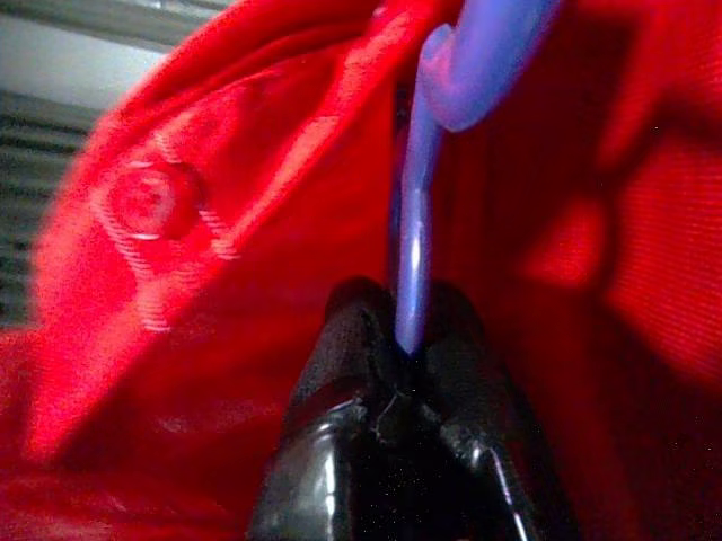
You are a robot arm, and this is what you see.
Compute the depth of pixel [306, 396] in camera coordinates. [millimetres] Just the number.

60

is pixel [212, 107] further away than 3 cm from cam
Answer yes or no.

Yes

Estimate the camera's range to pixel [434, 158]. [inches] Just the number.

2.5

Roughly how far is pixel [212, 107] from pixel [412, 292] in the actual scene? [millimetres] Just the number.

52

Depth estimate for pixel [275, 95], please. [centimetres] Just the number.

8.6

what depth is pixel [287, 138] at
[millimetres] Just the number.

88

